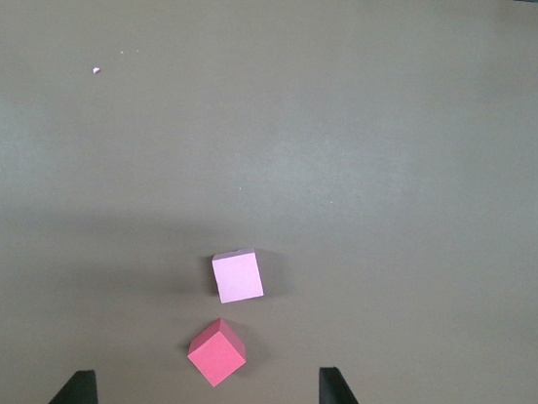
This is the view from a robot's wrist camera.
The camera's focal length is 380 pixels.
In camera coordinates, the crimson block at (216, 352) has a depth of fifty-two centimetres.
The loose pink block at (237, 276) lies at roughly fifty-one centimetres from the camera.
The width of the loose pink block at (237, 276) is six centimetres.
